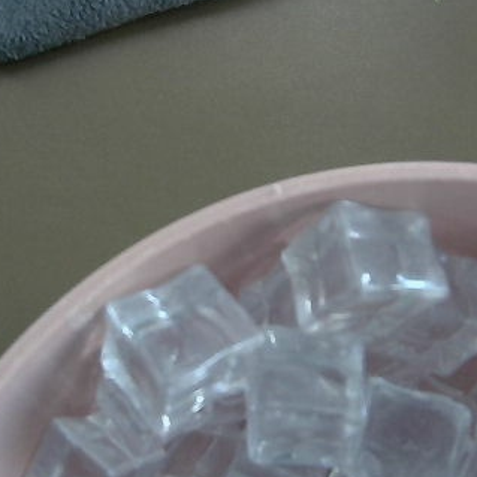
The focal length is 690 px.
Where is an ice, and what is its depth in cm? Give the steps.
Pixel: (407, 464)
Opposite edges: (362, 438), (461, 463)
Size in the image = √((461 − 362)² + (463 − 438)²) = 102 px
Real size ≈ 2.1 cm
Distance = focal length × real size / size in the image = 690 × 2.1 / 102 = 14.2 cm
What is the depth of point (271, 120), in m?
0.233
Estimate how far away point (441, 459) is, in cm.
14.2
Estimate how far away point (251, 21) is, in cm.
24.0
